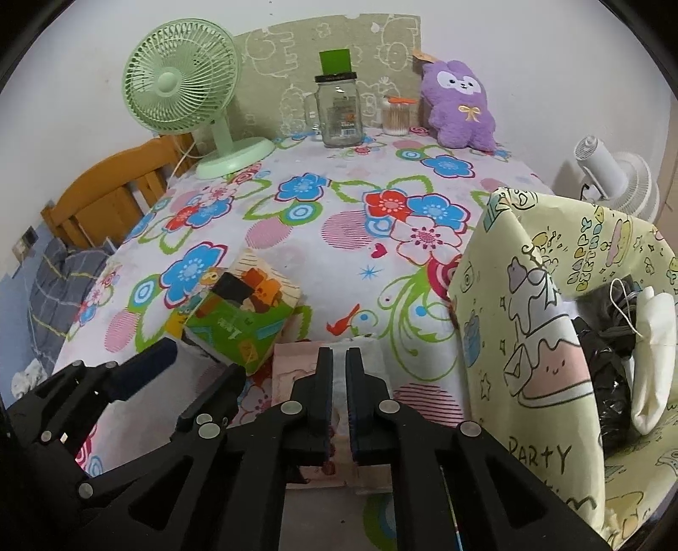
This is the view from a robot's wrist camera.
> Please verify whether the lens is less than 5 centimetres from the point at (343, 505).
no
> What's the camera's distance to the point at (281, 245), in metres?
about 0.250 metres
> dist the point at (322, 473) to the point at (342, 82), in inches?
about 19.0 inches
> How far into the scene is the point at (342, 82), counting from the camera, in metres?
about 0.325 metres
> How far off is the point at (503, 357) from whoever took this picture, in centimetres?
about 9.0 centimetres
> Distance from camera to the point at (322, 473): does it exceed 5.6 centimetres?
yes
